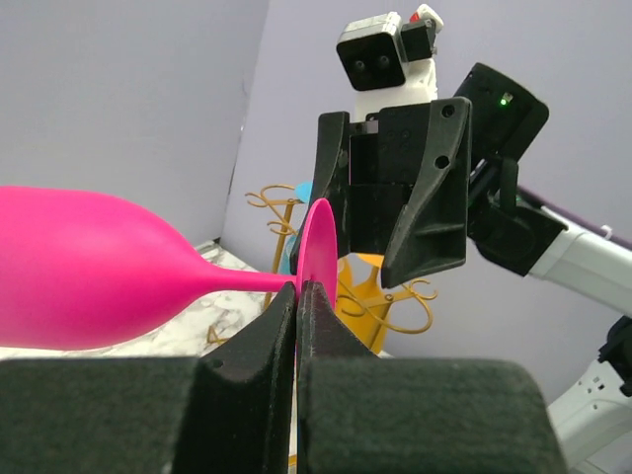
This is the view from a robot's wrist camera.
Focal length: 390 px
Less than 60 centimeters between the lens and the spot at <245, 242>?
no
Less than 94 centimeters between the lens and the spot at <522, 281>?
yes
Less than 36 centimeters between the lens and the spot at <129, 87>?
no
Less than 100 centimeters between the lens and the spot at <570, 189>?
yes
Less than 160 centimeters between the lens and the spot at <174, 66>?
yes
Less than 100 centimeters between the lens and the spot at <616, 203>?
yes
